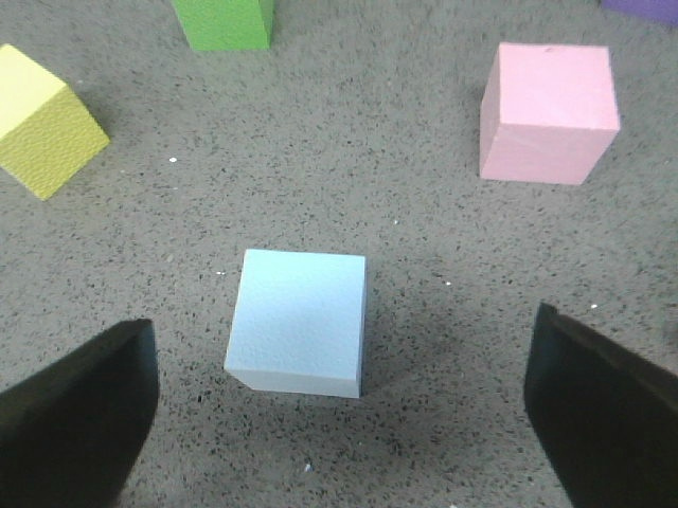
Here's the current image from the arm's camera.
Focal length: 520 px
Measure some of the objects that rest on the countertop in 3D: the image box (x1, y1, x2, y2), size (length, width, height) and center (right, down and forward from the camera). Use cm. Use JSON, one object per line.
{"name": "light blue cube", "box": [225, 250, 367, 398], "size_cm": [6.1, 6.0, 6.1], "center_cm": [-1.7, 3.9, 27.1]}
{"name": "pink cube", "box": [480, 42, 620, 184], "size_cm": [6.4, 5.9, 5.9], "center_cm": [12.1, -8.2, 31.4]}

